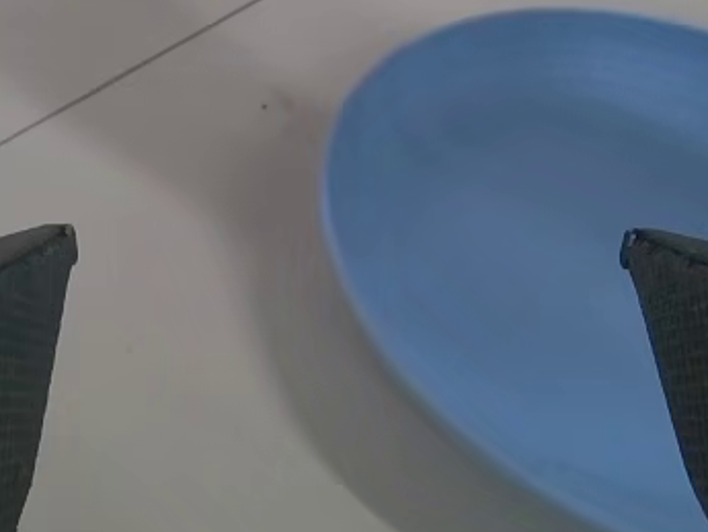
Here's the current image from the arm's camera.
the surface at 185,79 distance to camera	27.2 centimetres
3D dist the surface at 185,79 to the surface at 37,233	19.0 centimetres
the surface at 64,255 to the surface at 672,118 dist	23.3 centimetres
the surface at 37,233 depth	9.3 centimetres
camera proximity the surface at 670,171 vs the surface at 64,255	the surface at 64,255
the surface at 672,118 or the surface at 337,161 farther away	the surface at 672,118
spatial distance the surface at 670,171 to the surface at 497,25	7.3 centimetres
